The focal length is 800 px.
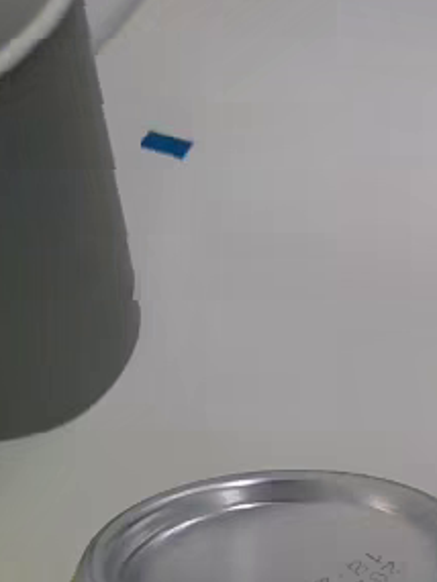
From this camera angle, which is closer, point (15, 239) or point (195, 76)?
point (15, 239)

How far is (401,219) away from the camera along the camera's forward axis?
0.540 meters

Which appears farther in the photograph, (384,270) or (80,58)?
(384,270)

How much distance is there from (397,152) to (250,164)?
0.342 feet

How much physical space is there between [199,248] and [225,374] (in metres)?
0.102

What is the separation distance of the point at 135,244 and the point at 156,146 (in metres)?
0.096

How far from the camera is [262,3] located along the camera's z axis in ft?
2.384

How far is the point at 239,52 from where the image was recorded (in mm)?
680

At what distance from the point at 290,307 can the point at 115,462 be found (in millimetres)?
144

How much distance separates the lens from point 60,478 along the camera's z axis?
441mm

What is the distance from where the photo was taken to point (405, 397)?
44.7 cm

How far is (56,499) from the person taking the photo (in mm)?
433

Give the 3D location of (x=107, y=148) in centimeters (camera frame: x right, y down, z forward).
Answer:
(-5.2, -6.6, 40.7)

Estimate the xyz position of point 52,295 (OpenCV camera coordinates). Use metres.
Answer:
(-0.078, 0.003, 0.395)

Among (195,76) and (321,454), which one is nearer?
(321,454)

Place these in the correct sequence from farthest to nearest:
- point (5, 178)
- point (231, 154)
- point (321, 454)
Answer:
point (231, 154)
point (321, 454)
point (5, 178)

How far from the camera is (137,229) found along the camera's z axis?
1.821 feet

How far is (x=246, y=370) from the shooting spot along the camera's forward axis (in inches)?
18.59

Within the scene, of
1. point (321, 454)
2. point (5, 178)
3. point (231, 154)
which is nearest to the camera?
point (5, 178)

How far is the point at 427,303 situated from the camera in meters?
0.489

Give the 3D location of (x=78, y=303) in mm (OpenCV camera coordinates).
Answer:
(-69, 7, 414)

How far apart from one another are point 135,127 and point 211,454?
0.284 metres

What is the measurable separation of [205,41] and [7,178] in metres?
0.396
